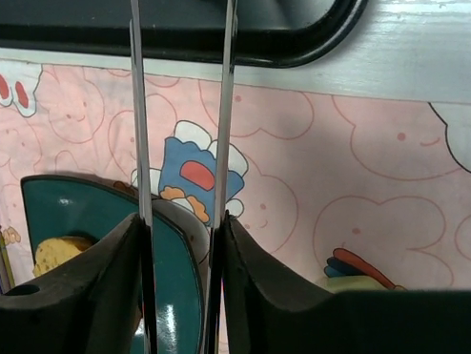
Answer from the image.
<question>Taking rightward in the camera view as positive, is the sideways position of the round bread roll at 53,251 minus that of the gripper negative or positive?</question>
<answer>negative</answer>
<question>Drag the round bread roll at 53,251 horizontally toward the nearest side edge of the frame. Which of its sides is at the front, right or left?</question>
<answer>left</answer>
